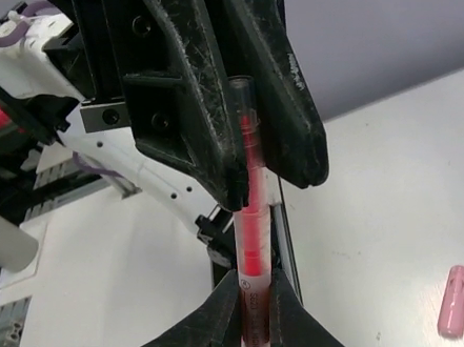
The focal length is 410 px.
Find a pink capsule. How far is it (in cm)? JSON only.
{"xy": [455, 302], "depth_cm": 46.4}
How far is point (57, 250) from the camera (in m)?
0.807
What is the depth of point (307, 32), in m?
0.641
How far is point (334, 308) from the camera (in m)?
0.527
